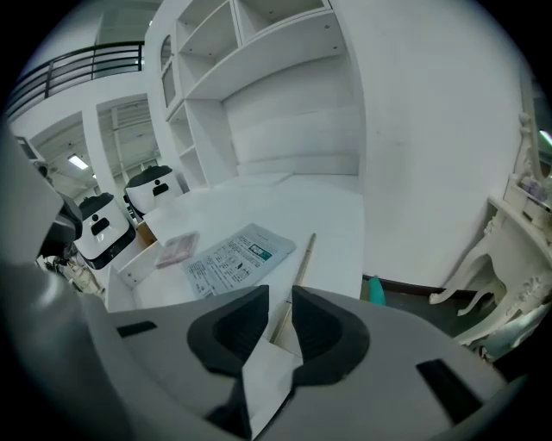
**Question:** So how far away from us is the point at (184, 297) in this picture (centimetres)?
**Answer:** 14

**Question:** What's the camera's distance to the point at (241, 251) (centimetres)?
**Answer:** 20

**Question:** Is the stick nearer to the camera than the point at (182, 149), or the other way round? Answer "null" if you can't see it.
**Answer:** stick

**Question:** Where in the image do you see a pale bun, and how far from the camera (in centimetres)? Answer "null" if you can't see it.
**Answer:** null

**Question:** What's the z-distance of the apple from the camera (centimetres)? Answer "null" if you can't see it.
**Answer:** null

